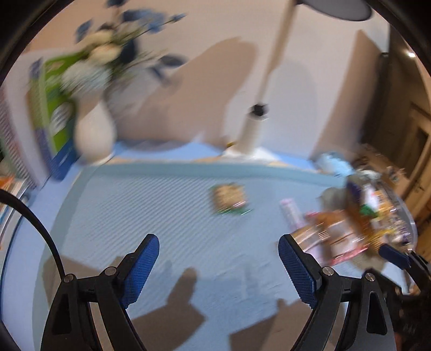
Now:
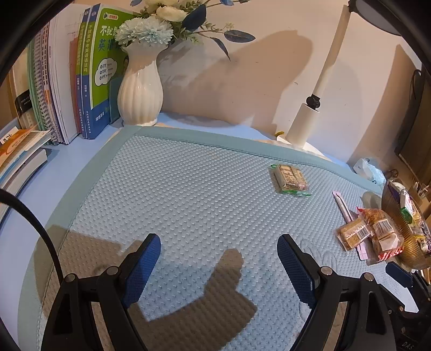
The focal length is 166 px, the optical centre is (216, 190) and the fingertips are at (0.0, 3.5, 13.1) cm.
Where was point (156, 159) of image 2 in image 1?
[114, 196]
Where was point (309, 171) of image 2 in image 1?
[254, 184]
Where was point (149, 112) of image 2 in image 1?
[105, 147]
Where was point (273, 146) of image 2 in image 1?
[215, 165]
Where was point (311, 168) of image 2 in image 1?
[257, 180]
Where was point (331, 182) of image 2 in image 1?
[279, 190]
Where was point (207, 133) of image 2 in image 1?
[155, 163]
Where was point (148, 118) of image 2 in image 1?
[105, 152]
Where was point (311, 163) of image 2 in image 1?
[257, 175]
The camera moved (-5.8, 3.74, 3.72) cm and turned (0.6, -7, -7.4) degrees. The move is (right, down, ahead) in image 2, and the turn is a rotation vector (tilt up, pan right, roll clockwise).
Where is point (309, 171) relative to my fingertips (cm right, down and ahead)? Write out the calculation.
Match in image 1: (254, 184)
Lens distortion: too large to triangulate
Depth by eye ≈ 26.9 cm
Right of the camera ≈ 17.2 cm
Down from the camera ≈ -3.5 cm
Offset = (right, down, depth) − fingertips = (17.2, -3.5, 26.9) − (0.0, 3.5, 13.1) = (17.2, -7.0, 13.8) cm
Between the fingers? no
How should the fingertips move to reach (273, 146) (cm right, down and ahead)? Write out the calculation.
Match in image 1: (215, 165)
Lens distortion: too large to triangulate
Depth by eye ≈ 28.8 cm
Right of the camera ≈ 10.6 cm
Down from the camera ≈ -8.3 cm
Offset = (right, down, depth) − fingertips = (10.6, -8.3, 28.8) − (0.0, 3.5, 13.1) = (10.6, -11.8, 15.7) cm
Between the fingers? no
